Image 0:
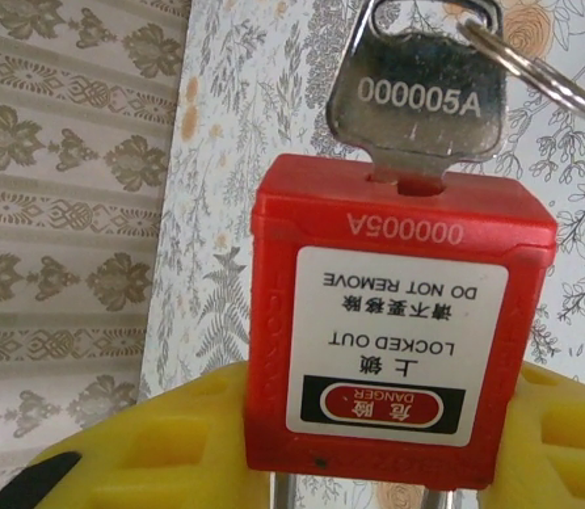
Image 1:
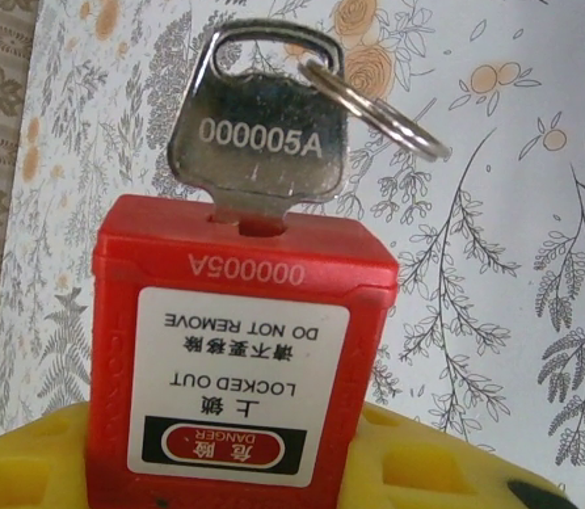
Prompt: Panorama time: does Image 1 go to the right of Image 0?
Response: yes

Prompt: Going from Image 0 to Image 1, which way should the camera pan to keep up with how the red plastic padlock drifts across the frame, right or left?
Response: left

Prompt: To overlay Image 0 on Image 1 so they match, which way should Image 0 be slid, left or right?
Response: left

